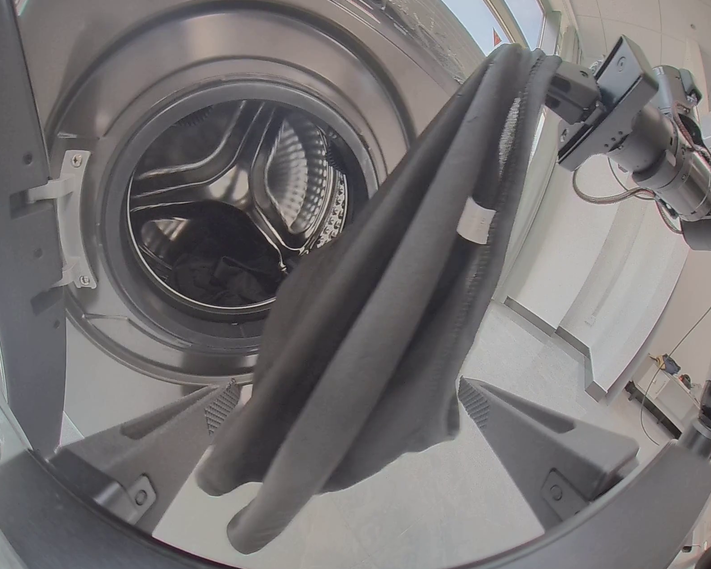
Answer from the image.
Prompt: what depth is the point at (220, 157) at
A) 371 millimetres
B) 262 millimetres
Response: A

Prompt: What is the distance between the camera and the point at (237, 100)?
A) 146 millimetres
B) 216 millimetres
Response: A

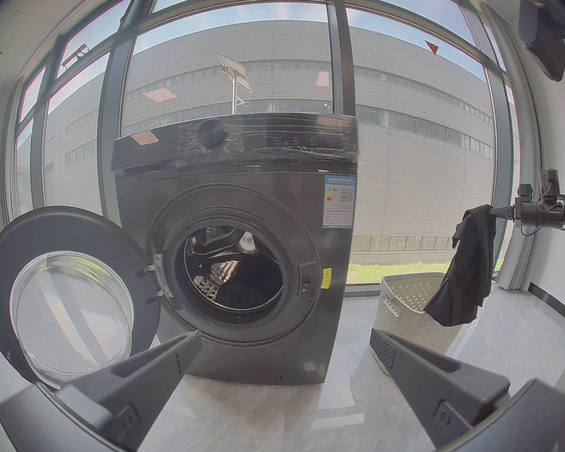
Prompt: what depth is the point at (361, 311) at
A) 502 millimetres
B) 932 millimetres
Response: B

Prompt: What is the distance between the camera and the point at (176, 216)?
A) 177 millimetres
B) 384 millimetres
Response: B

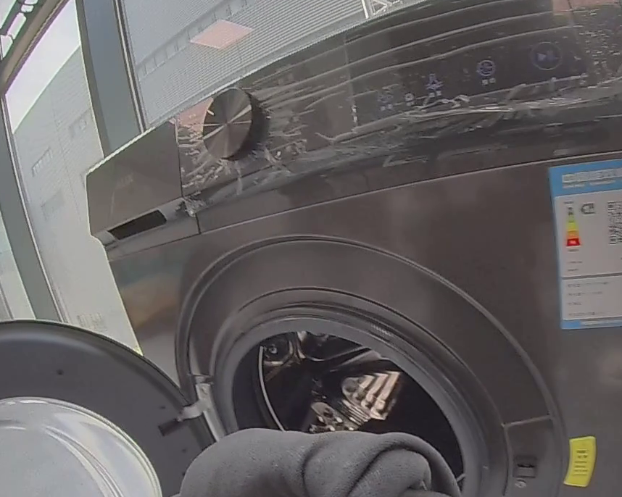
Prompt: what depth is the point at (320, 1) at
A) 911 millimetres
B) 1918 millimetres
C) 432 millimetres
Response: A

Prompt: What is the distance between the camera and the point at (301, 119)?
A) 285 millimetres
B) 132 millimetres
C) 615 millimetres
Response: A

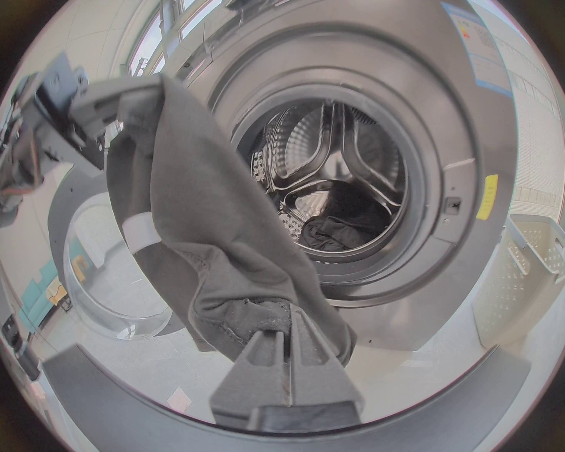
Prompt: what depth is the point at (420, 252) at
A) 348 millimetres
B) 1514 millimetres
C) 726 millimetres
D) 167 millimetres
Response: D

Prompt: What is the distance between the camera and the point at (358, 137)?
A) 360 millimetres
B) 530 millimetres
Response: A

